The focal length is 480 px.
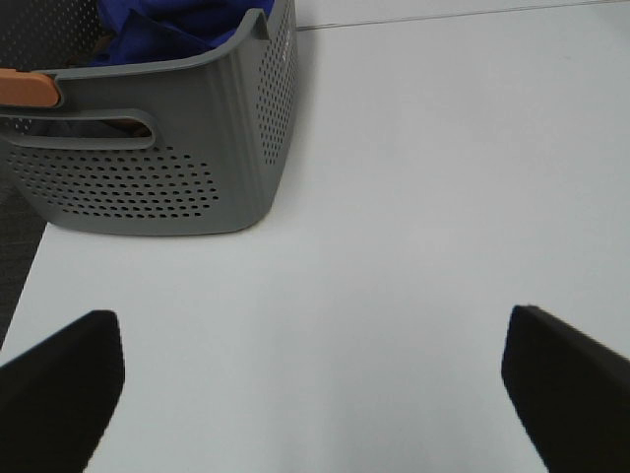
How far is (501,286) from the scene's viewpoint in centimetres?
40.7

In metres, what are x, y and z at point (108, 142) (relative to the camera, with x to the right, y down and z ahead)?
(-0.151, -0.054, 0.361)

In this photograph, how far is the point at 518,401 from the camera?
0.115m

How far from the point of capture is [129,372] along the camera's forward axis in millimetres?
381

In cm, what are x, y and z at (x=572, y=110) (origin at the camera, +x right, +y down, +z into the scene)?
(28.7, -11.5, 54.3)

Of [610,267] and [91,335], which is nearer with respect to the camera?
[91,335]

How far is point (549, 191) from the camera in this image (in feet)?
1.542

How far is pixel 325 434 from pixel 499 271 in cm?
19.8

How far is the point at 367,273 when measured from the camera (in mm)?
424

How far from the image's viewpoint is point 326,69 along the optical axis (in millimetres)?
624

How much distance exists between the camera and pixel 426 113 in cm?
55.7

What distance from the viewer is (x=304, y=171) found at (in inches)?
20.06

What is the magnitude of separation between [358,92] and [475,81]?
0.141 metres

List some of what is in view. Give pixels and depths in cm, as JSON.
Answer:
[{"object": "royal-blue towel", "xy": [162, 30], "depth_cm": 50.5}, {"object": "grey perforated basket", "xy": [188, 148], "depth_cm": 36.6}]

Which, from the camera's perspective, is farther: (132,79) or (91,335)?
(132,79)

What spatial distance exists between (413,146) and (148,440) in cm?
37.0

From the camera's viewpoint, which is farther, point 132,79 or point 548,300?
point 548,300

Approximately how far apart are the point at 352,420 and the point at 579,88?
46.1cm
